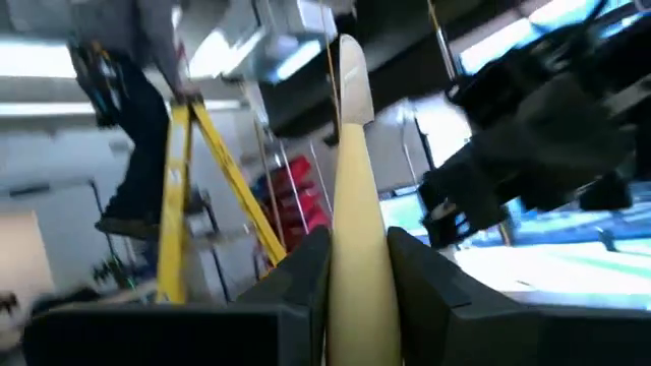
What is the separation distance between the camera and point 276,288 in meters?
0.065

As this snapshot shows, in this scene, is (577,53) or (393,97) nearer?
(577,53)

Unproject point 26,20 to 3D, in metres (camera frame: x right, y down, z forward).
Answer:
(-2.414, -1.325, 2.617)

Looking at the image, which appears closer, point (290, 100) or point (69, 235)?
point (69, 235)

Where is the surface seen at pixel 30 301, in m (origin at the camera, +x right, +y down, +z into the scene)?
(-2.471, 0.954, 2.699)

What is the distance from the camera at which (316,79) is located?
4.099 m

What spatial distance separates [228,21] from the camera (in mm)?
3527

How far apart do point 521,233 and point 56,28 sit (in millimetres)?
4540

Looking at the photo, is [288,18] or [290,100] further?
[290,100]

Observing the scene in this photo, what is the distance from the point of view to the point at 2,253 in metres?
2.709

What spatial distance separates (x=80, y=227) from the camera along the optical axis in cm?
314.9

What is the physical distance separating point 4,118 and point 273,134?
272.5 centimetres

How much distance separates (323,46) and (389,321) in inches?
164.44

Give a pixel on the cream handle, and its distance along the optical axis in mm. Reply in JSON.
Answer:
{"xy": [355, 253], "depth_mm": 89}

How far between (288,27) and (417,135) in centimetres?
180.6

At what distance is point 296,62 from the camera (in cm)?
407.7

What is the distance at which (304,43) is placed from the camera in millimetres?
3771

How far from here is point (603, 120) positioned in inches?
7.01
